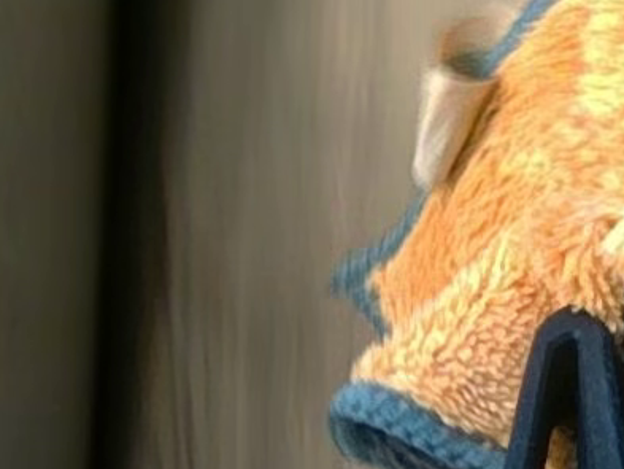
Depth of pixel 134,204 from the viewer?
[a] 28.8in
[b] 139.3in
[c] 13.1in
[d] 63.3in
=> c
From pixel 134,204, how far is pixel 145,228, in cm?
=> 1.1cm
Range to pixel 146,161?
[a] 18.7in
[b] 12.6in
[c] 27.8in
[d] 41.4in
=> b
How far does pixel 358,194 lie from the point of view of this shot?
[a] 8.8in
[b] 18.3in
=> a
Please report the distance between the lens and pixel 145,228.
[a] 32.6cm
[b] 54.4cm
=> a
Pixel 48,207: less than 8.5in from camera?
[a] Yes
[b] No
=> b
